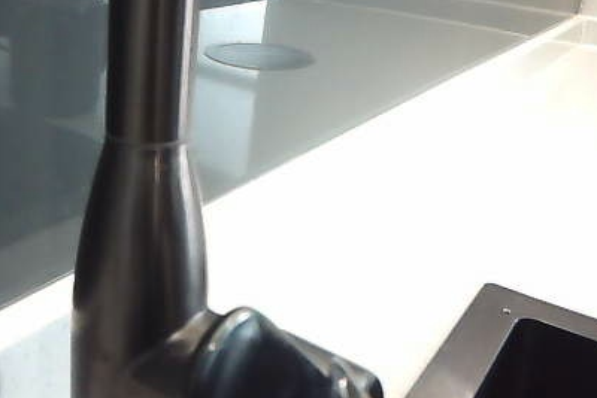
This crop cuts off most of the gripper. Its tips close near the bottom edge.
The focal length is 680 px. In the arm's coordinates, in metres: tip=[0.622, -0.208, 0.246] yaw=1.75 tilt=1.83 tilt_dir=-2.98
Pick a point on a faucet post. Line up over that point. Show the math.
Faucet post: pixel (145, 55)
Where the gripper would land: below the image
Error right in the image: about -0.010 m
Error up in the image: about 0.088 m
Image right, in the arm's axes = (cos(yaw), sin(yaw)) = (cos(1.75), sin(1.75)) = (-0.178, 0.984)
Image up, in the arm's axes = (-sin(yaw), cos(yaw)) = (-0.984, -0.178)
Move = error right * image right + error up * image up = -0.010 * (-0.178, 0.984) + 0.088 * (-0.984, -0.178) = (-0.085, -0.026) m
Goal = tip + move = (0.622, -0.208) + (-0.085, -0.026) = (0.537, -0.234) m
Distance to move = sqrt((-0.085)^2 + (-0.026)^2) = 0.089 m
Lined up already (within 0.02 m)? 0.089 >= 0.02, so no
